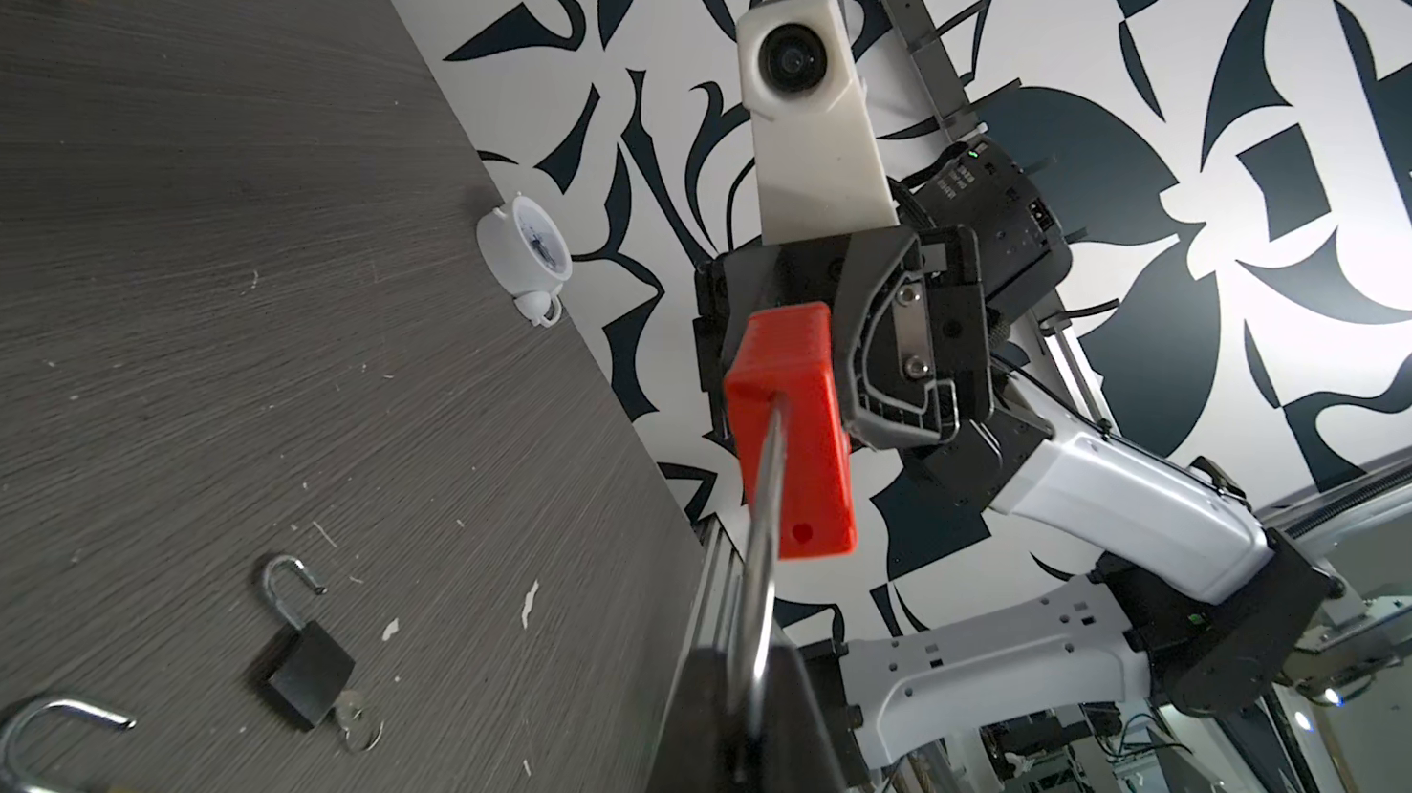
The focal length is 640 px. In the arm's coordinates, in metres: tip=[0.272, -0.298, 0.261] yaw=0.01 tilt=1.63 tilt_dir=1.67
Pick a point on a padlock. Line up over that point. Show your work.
Padlock: pixel (792, 447)
Spot straight below the gripper: below the picture
Gap right in the picture ≈ -0.009 m
Gap up in the picture ≈ 0.034 m
Picture right, in the arm's axes = (cos(yaw), sin(yaw)) = (cos(0.01), sin(0.01)) = (1.000, 0.010)
Picture up, in the arm's axes = (-sin(yaw), cos(yaw)) = (-0.010, 1.000)
Move = gap right × picture right + gap up × picture up = -0.009 × (1.000, 0.010) + 0.034 × (-0.010, 1.000) = (-0.009, 0.034) m
Target = tip + move = (0.272, -0.298) + (-0.009, 0.034) = (0.263, -0.264) m
Length of the move = √((-0.009)² + 0.034²) = 0.035 m
Lined up before moving (within 0.02 m)? 0.035 ≥ 0.02, so no
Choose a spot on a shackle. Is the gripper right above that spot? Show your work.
Shackle: pixel (763, 547)
Spot straight below the gripper: below the picture
Gap right in the picture ≈ -0.011 m
Gap up in the picture ≈ 0.010 m
Picture right, in the arm's axes = (cos(yaw), sin(yaw)) = (cos(0.01), sin(0.01)) = (1.000, 0.010)
Picture up, in the arm's axes = (-sin(yaw), cos(yaw)) = (-0.010, 1.000)
Move = gap right × picture right + gap up × picture up = -0.011 × (1.000, 0.010) + 0.010 × (-0.010, 1.000) = (-0.011, 0.010) m
Target = tip + move = (0.272, -0.298) + (-0.011, 0.010) = (0.261, -0.288) m
Length of the move = √((-0.011)² + 0.010²) = 0.015 m
Lined up (within 0.02 m)? 0.015 < 0.02, so yes
